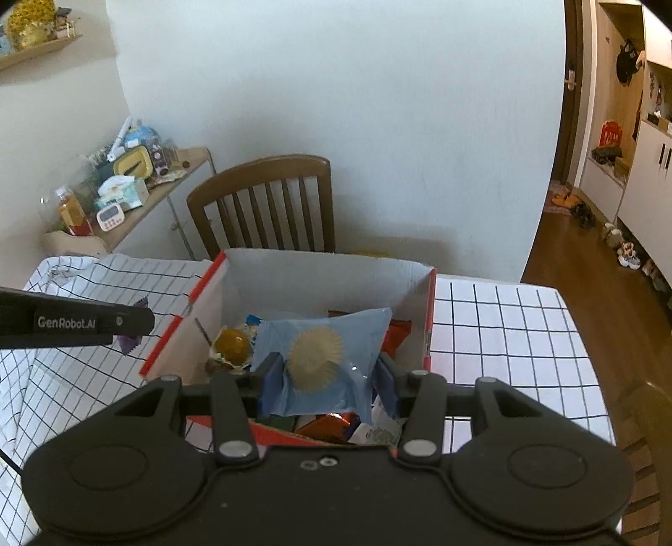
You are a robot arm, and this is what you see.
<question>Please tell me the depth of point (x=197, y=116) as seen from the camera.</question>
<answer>972 mm.</answer>
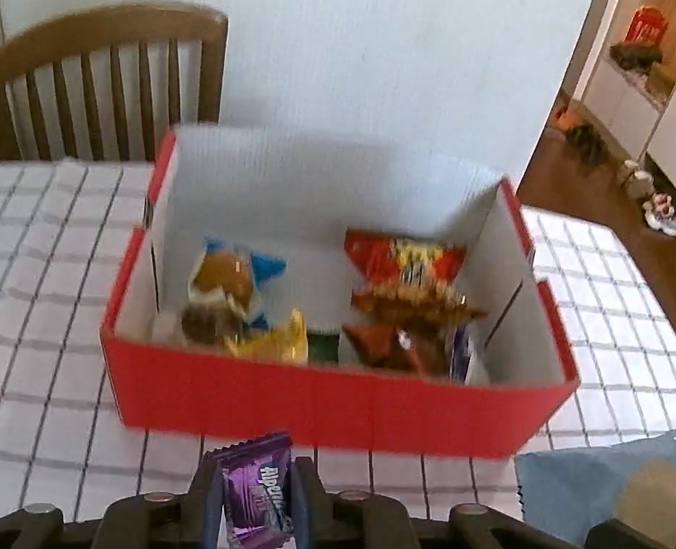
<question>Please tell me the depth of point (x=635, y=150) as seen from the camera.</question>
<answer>2431 mm.</answer>
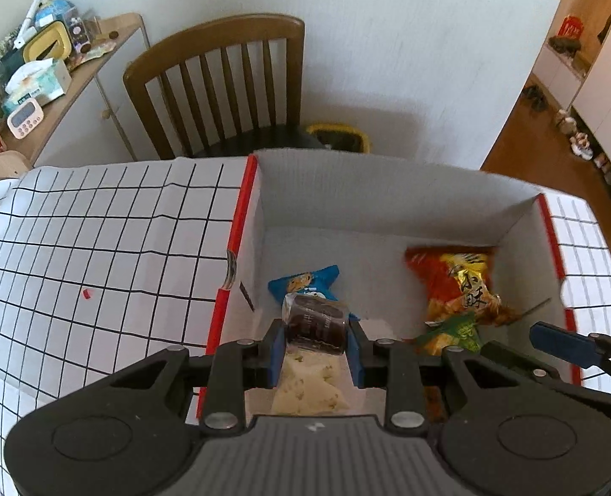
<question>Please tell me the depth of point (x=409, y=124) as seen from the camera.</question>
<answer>1088 mm.</answer>
